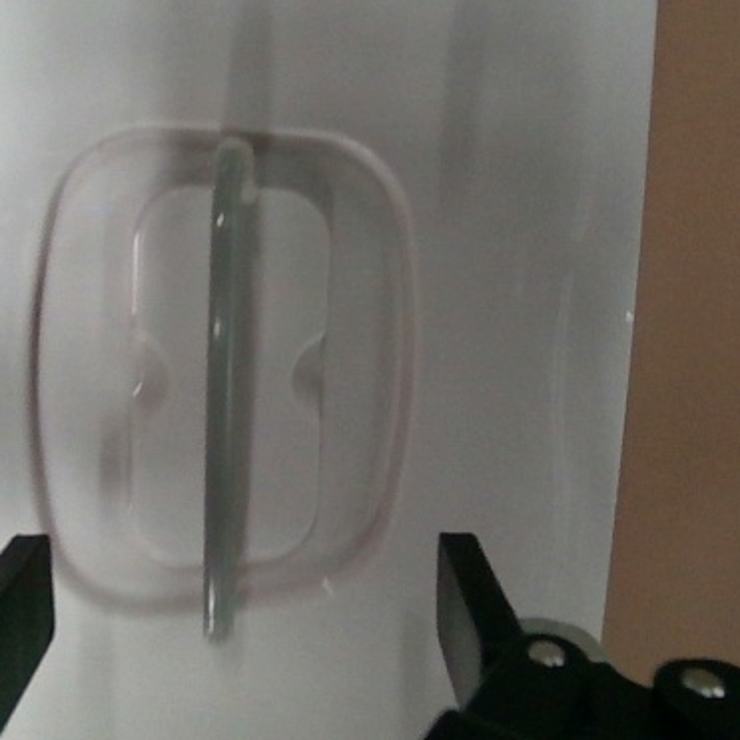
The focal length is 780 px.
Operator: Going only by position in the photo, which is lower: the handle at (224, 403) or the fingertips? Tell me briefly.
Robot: In the photo, the fingertips appear lower than the handle at (224, 403).
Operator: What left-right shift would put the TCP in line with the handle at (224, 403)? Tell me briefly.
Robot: Close to 1.0 cm to the left.
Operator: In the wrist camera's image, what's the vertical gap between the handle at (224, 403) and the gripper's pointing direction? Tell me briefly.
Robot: 1.6 cm up in the tool frame.
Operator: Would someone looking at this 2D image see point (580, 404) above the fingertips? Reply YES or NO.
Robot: YES.
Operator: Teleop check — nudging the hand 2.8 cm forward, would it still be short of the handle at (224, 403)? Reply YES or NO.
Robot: YES
